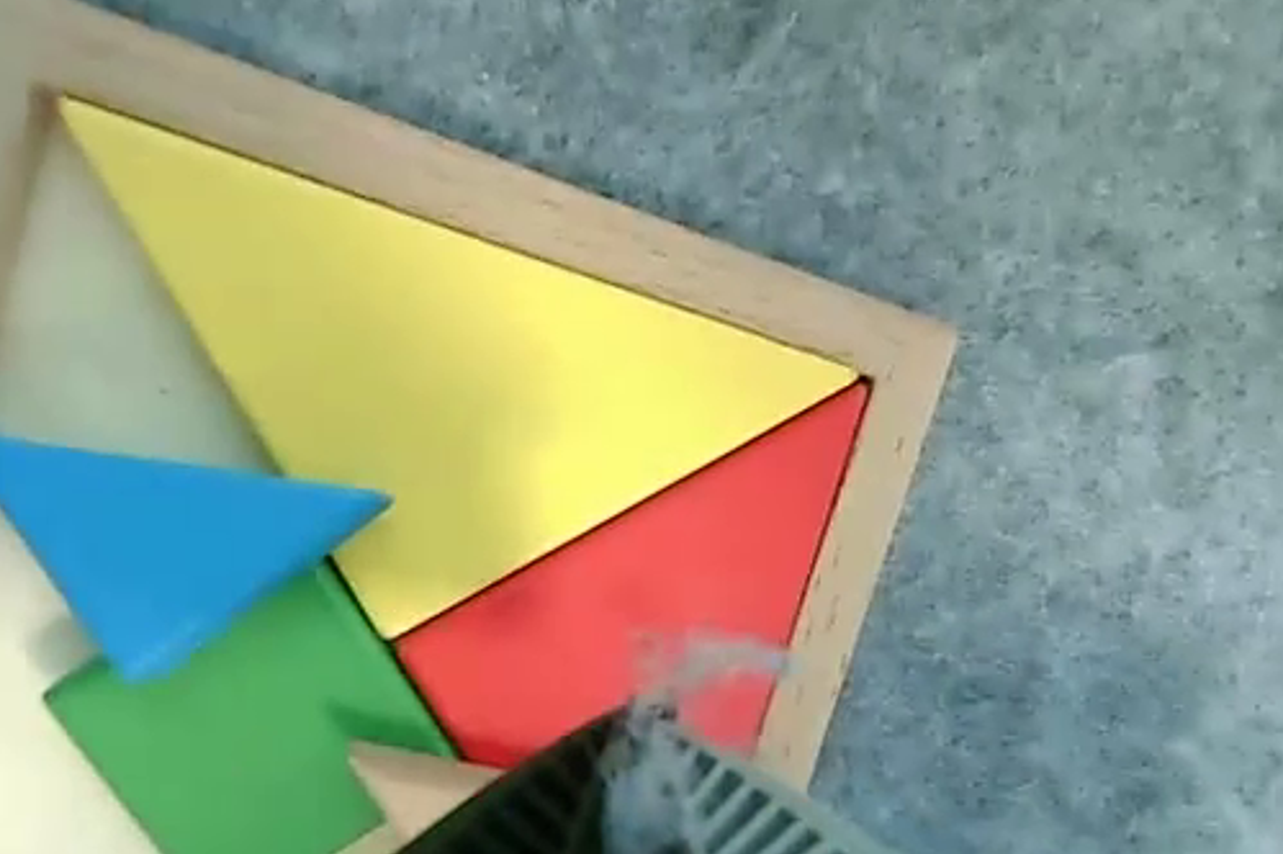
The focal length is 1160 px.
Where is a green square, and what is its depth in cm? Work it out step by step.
Location: (224, 752)
Edge pixels: (131, 811), (381, 644)
Apparent size = √((381 - 131)² + (811 - 644)²) = 301 px
Real size ≈ 3.5 cm
Distance = focal length × real size / apparent size = 1160 × 3.5 / 301 = 13.5 cm
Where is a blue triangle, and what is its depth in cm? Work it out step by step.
Location: (160, 551)
Edge pixels: (141, 679), (172, 465)
Apparent size = √((172 - 141)² + (679 - 465)²) = 216 px
Real size ≈ 2.4 cm
Distance = focal length × real size / apparent size = 1160 × 2.4 / 216 = 12.9 cm
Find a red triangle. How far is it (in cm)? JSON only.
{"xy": [710, 556], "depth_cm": 15.1}
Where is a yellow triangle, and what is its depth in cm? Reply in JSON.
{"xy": [520, 397], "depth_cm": 14.1}
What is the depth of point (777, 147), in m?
0.152
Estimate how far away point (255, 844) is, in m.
0.142
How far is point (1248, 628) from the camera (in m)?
0.181
